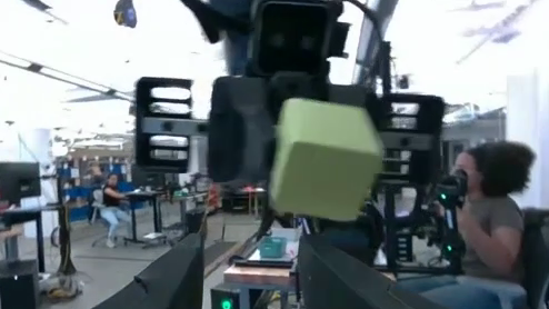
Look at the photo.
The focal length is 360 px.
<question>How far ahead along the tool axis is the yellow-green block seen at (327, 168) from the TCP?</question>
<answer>17 mm</answer>
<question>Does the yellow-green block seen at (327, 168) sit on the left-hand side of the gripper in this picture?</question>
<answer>no</answer>
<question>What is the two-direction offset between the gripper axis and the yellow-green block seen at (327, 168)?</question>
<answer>right: 23 mm; up: 22 mm</answer>
